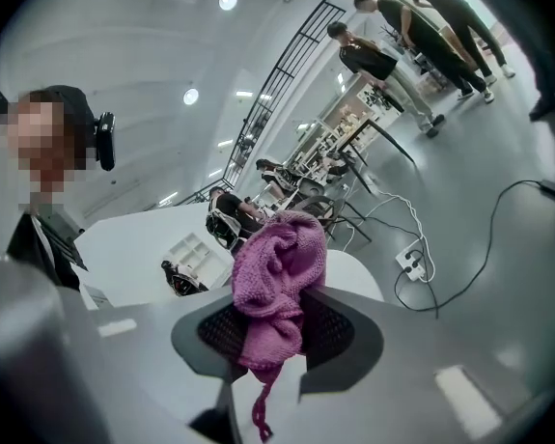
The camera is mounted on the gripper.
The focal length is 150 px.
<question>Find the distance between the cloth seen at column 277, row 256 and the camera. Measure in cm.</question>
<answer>~9.6 cm</answer>
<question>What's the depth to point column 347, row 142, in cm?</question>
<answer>~145.1 cm</answer>
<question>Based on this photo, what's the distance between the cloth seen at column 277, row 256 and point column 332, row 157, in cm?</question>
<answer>~413.4 cm</answer>
